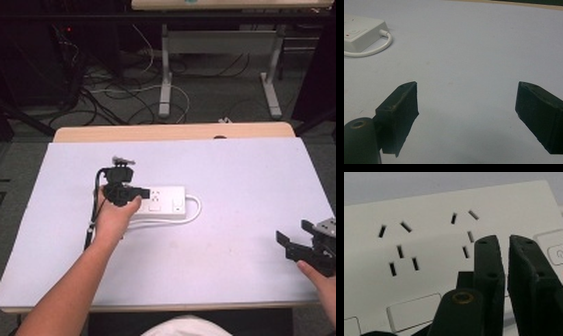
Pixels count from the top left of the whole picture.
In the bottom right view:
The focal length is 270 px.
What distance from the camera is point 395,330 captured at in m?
0.141

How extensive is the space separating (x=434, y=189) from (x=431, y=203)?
0.113ft

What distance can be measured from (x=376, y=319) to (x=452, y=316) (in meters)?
0.087

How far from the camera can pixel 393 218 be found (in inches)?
6.34

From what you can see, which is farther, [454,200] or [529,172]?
[529,172]

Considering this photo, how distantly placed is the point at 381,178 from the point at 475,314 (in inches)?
6.16

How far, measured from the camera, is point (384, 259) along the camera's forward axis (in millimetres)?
152

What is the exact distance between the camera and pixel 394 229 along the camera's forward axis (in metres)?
0.159

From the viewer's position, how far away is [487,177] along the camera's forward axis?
21.2cm

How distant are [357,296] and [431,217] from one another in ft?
0.202

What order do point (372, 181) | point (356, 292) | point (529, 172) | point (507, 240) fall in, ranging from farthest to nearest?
point (529, 172) → point (372, 181) → point (507, 240) → point (356, 292)

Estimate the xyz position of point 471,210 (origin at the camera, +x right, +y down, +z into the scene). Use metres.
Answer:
(0.012, -0.029, 0.174)

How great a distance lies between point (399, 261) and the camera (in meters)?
0.154

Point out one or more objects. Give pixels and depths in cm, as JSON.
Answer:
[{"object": "switch", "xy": [558, 254], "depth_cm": 17.3}]

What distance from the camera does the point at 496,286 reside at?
3.05 inches

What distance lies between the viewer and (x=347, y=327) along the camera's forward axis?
0.450ft

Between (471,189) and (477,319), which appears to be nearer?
(477,319)

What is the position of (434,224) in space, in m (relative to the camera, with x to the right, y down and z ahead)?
(-0.011, -0.018, 0.165)
